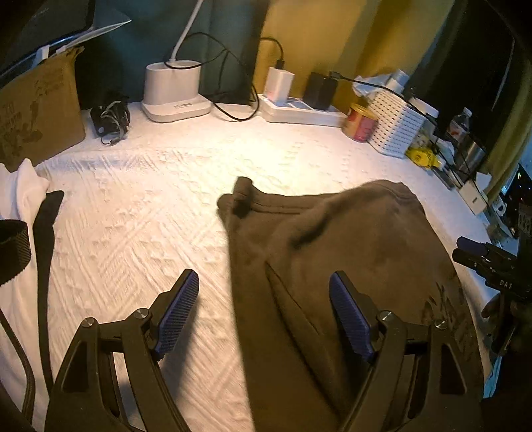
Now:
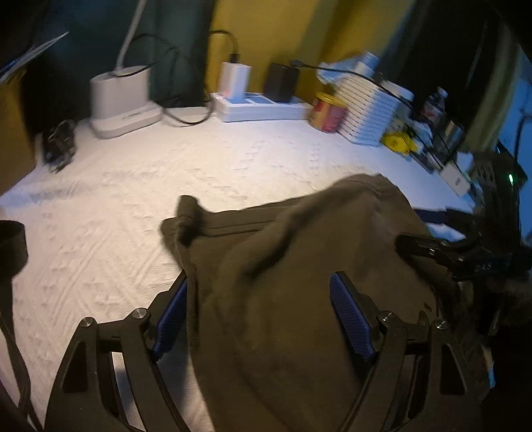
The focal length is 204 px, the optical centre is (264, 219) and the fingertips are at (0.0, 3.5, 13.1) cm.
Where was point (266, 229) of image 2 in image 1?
[306, 213]
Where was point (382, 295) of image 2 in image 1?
[395, 284]
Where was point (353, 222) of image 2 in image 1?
[375, 218]
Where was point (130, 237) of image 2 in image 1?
[188, 207]
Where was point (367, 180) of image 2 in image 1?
[389, 186]
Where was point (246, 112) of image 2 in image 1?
[288, 115]
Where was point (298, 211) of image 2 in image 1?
[332, 201]
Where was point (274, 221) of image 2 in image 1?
[312, 207]
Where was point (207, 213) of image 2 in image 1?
[259, 193]
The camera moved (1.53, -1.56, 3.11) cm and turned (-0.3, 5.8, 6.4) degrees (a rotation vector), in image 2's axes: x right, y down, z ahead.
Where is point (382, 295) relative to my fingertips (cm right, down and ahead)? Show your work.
Match in image 1: (395, 284)
Lens distortion: too large to triangulate
Estimated depth ≈ 12.3 cm
Right of the camera ≈ 8.6 cm
Down from the camera ≈ 5.5 cm
From the fingertips = (right, down, depth) − fingertips = (8.6, 5.5, 12.3) − (0.0, 3.5, 13.1) = (8.6, 2.0, -0.8) cm
Between the fingers? no
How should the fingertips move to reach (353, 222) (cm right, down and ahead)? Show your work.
Match in image 1: (375, 218)
Lens distortion: too large to triangulate
Estimated depth ≈ 15.2 cm
Right of the camera ≈ 7.0 cm
Down from the camera ≈ 0.3 cm
From the fingertips = (right, down, depth) − fingertips = (7.0, 0.3, 15.2) − (0.0, 3.5, 13.1) = (7.0, -3.2, 2.1) cm
Between the fingers? no
